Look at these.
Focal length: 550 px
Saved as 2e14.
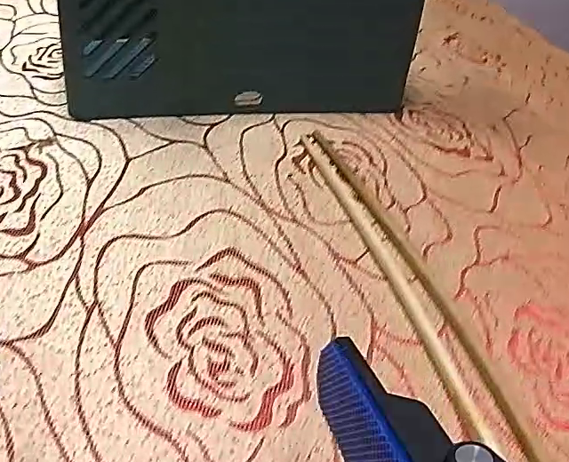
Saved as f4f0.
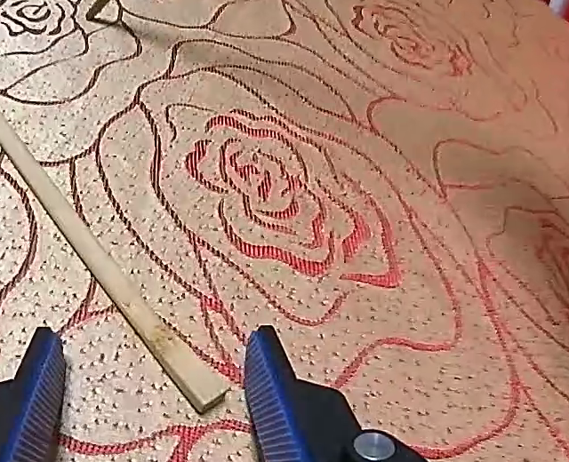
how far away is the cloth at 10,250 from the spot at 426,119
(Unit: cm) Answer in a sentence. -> The straight-line distance between the spot at 426,119 and the cloth at 10,250 is 16.7 cm.
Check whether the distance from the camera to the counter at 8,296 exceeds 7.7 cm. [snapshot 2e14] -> yes
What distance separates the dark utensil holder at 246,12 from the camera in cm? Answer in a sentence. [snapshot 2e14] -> The dark utensil holder at 246,12 sits 27.5 cm from the camera.
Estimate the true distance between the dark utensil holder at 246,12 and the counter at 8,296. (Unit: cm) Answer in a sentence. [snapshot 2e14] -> The 3D distance between the dark utensil holder at 246,12 and the counter at 8,296 comes to 18.7 cm.
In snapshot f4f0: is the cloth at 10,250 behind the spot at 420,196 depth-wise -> no
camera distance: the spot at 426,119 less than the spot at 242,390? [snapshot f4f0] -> no
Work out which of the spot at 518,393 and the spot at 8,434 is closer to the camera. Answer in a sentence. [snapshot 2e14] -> Looking at the spot at 518,393 and the spot at 8,434, the camera sits closer to the spot at 8,434.
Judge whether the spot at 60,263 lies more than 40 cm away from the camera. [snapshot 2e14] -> no
